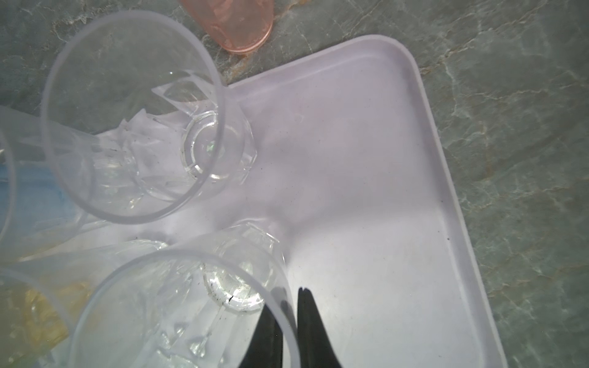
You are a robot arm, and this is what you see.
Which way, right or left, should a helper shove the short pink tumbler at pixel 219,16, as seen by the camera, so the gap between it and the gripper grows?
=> Left.
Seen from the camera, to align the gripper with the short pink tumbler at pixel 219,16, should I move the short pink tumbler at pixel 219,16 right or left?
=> Right.
